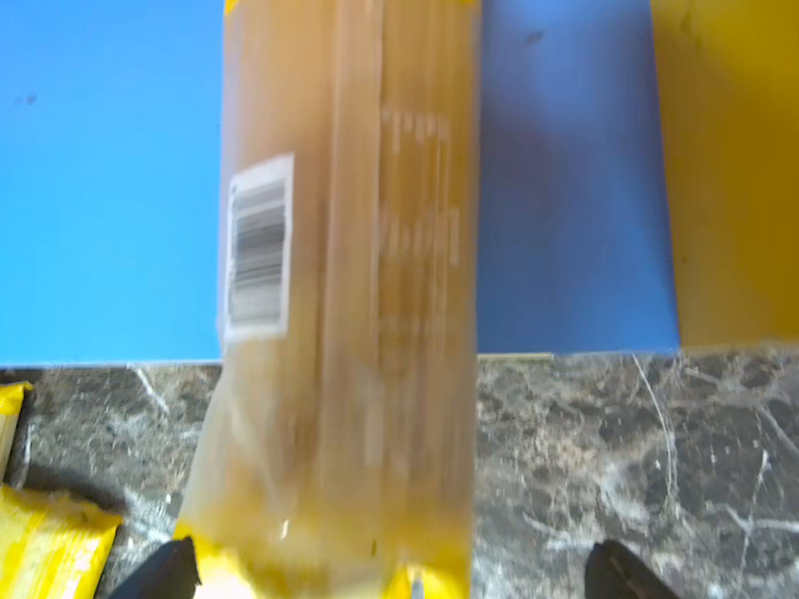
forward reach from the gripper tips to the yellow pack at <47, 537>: 12.7 centimetres
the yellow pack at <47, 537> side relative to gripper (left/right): left
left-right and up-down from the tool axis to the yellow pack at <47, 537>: left by 20.6 centimetres and down by 16.0 centimetres
